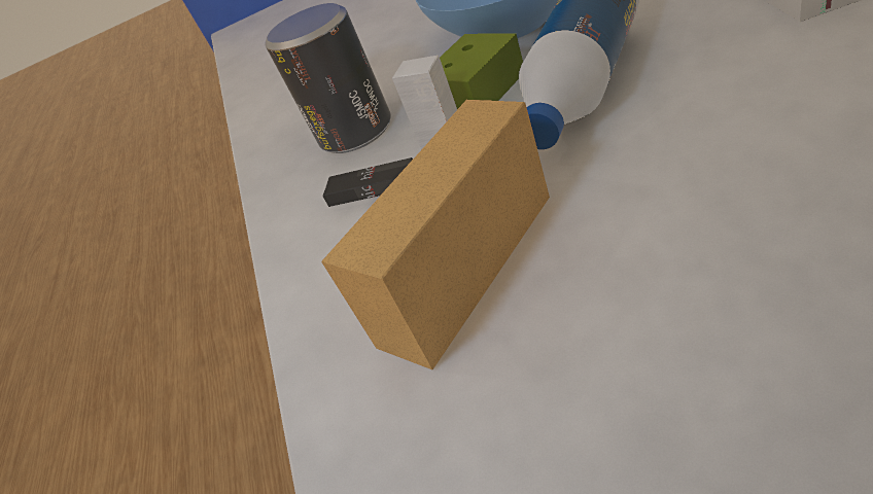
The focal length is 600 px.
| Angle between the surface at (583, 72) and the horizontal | 61 degrees |
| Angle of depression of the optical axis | 39 degrees |
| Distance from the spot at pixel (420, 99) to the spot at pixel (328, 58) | 86 mm |
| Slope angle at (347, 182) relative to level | 0 degrees |
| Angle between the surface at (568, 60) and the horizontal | 38 degrees |
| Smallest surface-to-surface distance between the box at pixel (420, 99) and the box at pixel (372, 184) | 23 mm |
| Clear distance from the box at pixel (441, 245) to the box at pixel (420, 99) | 73 mm |
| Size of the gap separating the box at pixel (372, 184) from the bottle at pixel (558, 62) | 91 mm |
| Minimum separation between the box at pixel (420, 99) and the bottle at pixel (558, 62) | 55 mm |
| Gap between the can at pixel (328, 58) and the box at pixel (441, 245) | 155 mm |
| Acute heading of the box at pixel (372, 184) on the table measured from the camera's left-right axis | 5 degrees |
